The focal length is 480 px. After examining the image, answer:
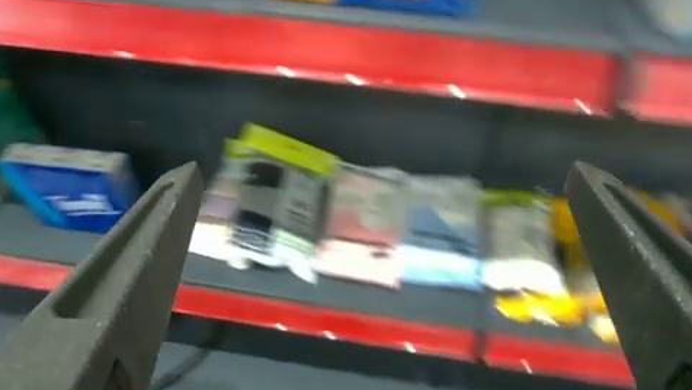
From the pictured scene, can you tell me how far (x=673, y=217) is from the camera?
28.12 inches

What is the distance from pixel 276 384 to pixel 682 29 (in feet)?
2.979

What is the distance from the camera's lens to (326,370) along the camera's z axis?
1.005 metres

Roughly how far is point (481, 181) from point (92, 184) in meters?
0.612

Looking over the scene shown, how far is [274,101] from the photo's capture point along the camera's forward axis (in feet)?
2.515

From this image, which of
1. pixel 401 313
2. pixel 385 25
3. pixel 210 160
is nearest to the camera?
pixel 385 25

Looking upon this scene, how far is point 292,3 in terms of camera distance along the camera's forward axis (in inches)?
13.89

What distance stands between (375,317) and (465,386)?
492mm

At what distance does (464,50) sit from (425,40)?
2.9 cm

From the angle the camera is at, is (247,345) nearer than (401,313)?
No

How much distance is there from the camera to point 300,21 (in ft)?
1.106

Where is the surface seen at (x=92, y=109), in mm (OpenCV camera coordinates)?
(-446, -150, 831)

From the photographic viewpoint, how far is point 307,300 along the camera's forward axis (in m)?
0.663

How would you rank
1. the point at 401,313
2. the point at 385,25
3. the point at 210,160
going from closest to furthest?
the point at 385,25 → the point at 401,313 → the point at 210,160

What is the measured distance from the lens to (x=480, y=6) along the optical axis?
14.05 inches

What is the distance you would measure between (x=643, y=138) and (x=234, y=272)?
660mm

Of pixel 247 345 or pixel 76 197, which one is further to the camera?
pixel 247 345

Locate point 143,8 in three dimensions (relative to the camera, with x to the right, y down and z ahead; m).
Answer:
(-0.151, -0.140, 0.352)

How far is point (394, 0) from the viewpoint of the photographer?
1.130 ft

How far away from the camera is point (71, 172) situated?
63.6 centimetres

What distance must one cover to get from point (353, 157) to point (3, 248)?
565 millimetres

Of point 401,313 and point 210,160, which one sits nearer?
point 401,313

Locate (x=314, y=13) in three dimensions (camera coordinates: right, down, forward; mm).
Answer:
(-22, -131, 340)
